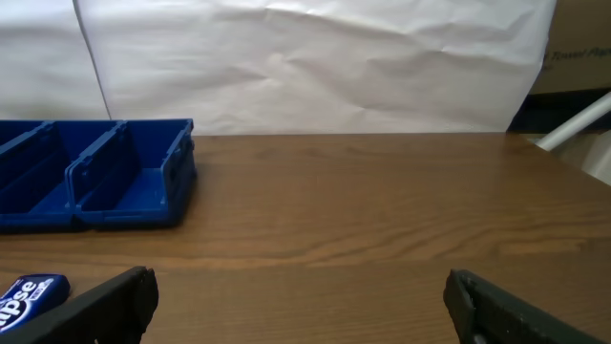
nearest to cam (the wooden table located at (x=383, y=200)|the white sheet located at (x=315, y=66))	the wooden table
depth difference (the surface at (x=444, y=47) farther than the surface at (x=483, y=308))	47.9cm
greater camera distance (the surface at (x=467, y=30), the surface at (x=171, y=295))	the surface at (x=467, y=30)
